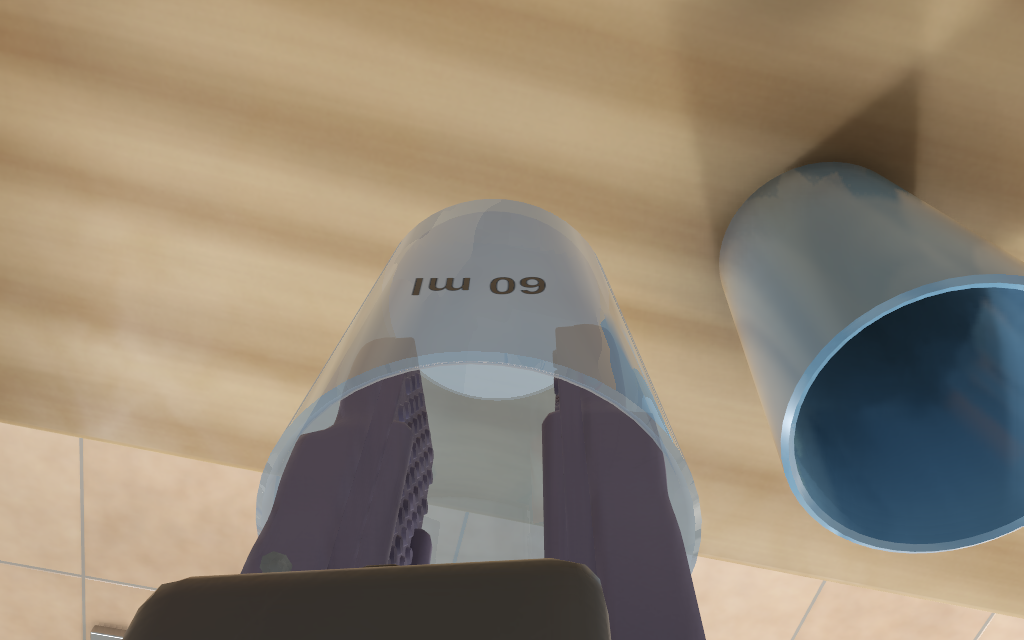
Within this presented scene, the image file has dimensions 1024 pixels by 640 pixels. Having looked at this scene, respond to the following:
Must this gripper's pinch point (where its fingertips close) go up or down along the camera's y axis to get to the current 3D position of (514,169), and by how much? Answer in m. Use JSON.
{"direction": "up", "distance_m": 0.062}

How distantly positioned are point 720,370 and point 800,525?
0.08 m

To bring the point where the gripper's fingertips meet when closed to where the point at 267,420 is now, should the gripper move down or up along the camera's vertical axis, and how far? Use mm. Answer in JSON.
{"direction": "down", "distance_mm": 24}

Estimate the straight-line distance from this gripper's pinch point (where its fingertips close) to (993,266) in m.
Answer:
0.11

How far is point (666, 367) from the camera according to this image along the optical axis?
0.30m

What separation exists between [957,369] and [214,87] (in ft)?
0.78

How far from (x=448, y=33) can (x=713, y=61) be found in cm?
8.0

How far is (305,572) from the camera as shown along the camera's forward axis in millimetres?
56

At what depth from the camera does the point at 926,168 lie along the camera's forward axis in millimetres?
262

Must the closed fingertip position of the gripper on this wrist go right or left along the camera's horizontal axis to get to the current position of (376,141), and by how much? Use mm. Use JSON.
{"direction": "left", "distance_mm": 39}

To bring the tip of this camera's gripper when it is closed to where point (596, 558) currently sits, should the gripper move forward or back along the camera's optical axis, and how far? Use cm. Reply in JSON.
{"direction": "back", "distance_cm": 6.1}

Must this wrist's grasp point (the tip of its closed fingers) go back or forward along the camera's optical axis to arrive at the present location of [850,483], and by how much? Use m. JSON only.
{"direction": "forward", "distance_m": 0.062}

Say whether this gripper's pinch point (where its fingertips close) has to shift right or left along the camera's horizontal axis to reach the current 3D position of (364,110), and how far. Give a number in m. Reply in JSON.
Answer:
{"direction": "left", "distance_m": 0.042}

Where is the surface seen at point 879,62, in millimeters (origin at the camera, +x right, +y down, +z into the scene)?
(110, -77, 247)

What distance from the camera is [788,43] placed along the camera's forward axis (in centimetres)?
24.5

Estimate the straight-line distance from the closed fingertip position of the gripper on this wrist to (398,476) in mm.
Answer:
43

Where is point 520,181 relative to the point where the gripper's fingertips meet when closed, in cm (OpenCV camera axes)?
(0.7, -5.9, 10.9)

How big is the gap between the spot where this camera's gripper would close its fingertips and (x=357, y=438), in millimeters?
40

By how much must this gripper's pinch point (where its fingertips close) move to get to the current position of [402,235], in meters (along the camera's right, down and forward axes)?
(-0.033, -0.042, 0.118)

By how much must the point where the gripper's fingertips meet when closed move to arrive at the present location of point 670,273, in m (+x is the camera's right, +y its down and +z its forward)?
(0.058, -0.030, 0.123)
